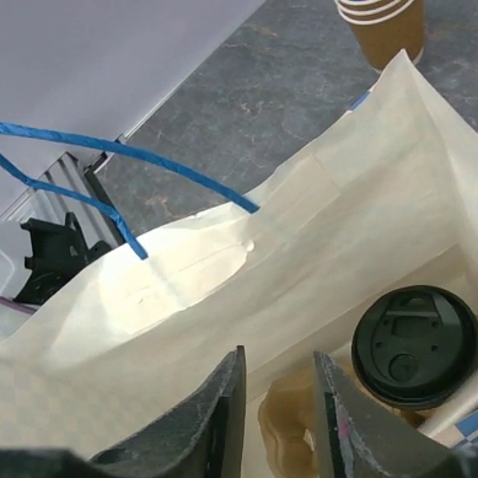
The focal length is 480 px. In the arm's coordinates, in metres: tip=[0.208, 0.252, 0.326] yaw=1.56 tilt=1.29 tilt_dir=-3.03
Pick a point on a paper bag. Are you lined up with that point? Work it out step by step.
Paper bag: at (398, 199)
Spot straight below the gripper: (422, 447)
Gap right in the picture ≈ 0.028 m, ignoring height (the point only appears left of the landing spot because of the viewpoint)
Gap up in the picture ≈ 0.122 m
Picture right, in the arm's axes = (cos(yaw), sin(yaw)) = (cos(1.56), sin(1.56)) = (0.011, 1.000)
Picture up, in the arm's axes = (-sin(yaw), cos(yaw)) = (-1.000, 0.011)
Move = gap right × picture right + gap up × picture up = 0.028 × (0.011, 1.000) + 0.122 × (-1.000, 0.011) = (-0.122, 0.029) m
New position = tip + move = (0.208, 0.252) + (-0.122, 0.029) = (0.086, 0.281) m
Length of the move = √((-0.122)² + 0.029²) = 0.125 m
Lined up (within 0.02 m)? 0.125 ≥ 0.02, so no
